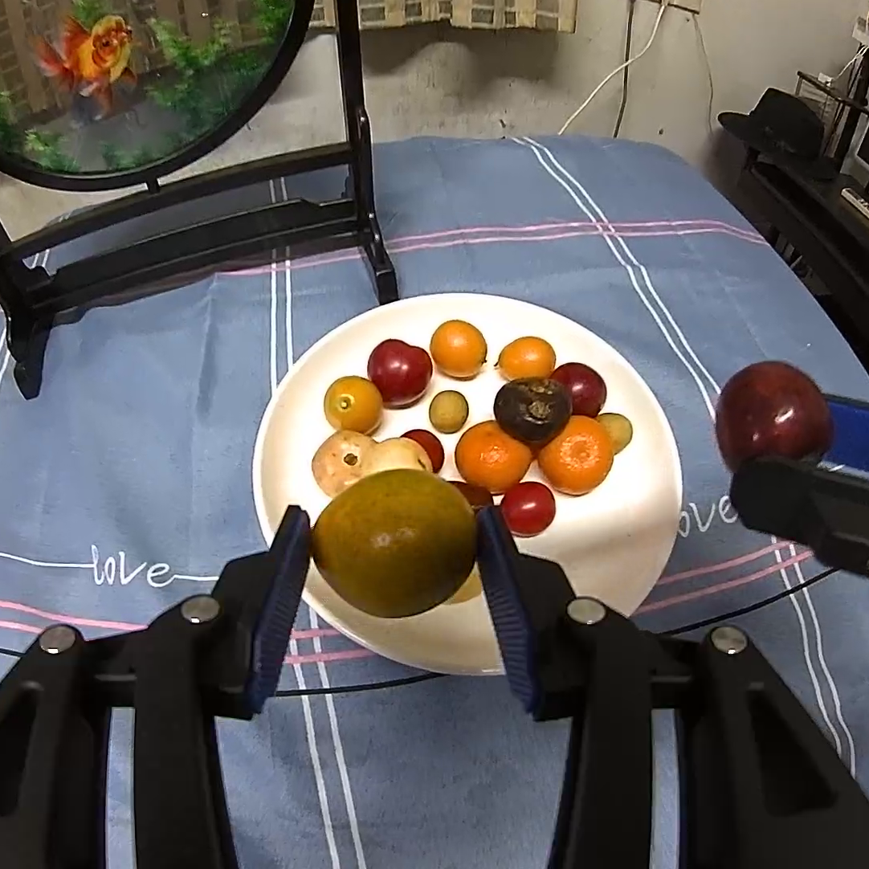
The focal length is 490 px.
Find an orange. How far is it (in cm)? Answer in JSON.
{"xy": [576, 463], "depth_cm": 26.2}
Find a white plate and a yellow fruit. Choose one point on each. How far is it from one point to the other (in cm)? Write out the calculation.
White plate: at (612, 539), depth ~ 26.2 cm
Yellow fruit: at (393, 542), depth ~ 10.6 cm
Difference across the image ~ 14.1 cm
Depth difference = 26.2 - 10.6 = 15.6 cm
Distance = sqrt(difference across the image**2 + depth difference**2) = sqrt(14.1**2 + 15.6**2) = 21.0 cm
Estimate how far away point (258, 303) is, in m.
0.407
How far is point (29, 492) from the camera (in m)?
0.297
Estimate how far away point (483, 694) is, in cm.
22.1
